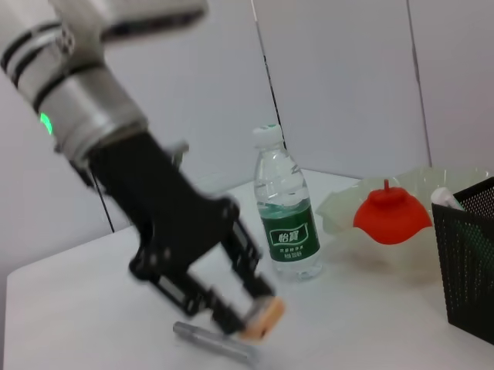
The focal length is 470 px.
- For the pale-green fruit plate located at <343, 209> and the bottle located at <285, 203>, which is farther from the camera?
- the pale-green fruit plate
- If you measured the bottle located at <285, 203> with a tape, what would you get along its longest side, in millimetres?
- 179 millimetres
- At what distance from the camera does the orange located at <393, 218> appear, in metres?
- 0.516 metres
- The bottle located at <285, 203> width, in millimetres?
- 58 millimetres
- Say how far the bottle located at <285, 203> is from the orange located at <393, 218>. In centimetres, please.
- 12.2 centimetres
